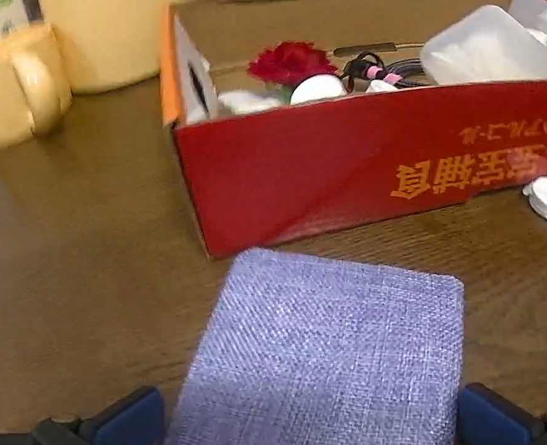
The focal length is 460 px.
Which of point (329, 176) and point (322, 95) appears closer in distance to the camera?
point (329, 176)

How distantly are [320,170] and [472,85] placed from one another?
0.072m

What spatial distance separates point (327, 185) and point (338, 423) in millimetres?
98

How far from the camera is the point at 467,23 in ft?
0.767

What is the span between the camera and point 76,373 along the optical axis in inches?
6.83

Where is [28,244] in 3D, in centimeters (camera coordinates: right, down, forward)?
(-14.3, 0.9, 24.3)

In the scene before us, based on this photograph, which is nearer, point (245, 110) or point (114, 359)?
point (114, 359)

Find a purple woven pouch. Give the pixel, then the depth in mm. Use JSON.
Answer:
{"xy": [328, 376], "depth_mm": 150}

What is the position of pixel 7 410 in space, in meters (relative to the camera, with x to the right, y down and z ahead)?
(-0.116, 0.075, 0.162)

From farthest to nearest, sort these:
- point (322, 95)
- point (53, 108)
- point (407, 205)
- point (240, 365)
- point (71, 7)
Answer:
point (71, 7)
point (53, 108)
point (322, 95)
point (407, 205)
point (240, 365)

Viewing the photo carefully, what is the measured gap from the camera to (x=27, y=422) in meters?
0.157

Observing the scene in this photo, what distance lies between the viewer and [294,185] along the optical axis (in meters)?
0.191

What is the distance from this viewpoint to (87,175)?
0.287m

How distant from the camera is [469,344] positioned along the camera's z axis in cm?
16.2

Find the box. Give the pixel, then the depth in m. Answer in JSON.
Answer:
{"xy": [377, 170], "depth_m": 0.194}

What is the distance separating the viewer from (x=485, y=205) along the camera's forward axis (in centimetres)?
22.2

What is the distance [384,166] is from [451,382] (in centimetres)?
9.4

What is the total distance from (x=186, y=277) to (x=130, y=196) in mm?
81

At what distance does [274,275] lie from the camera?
0.637 ft
